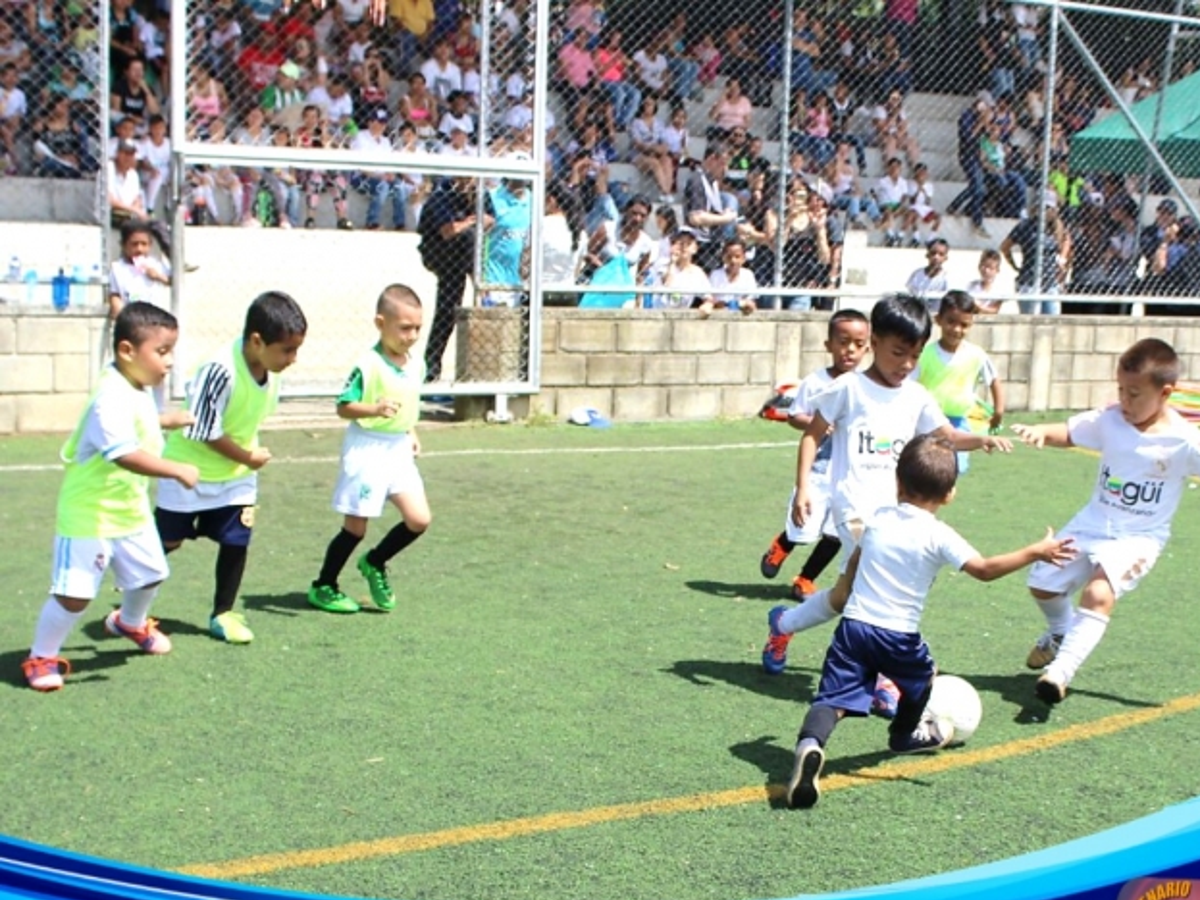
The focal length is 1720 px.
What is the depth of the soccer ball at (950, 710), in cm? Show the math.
Endpoints: (952, 674), (952, 745)
True span ~ 24.5 cm
Span in pixels = 745 - 674 = 71 px
Distance = focal length * true span / span in pixels = 1720 * 24.5 / 71 = 593.5 cm
